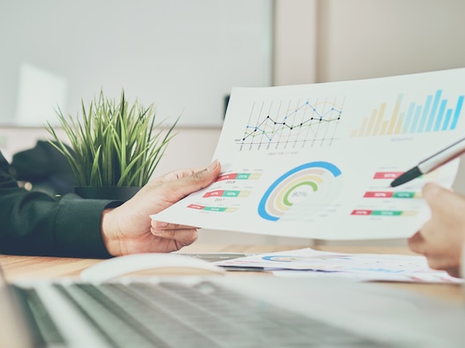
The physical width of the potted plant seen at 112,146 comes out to 16 cm.
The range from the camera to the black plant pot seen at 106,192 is 106 cm.
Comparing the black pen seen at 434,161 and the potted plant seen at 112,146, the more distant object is the potted plant.
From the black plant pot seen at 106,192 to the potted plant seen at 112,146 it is 7 cm.
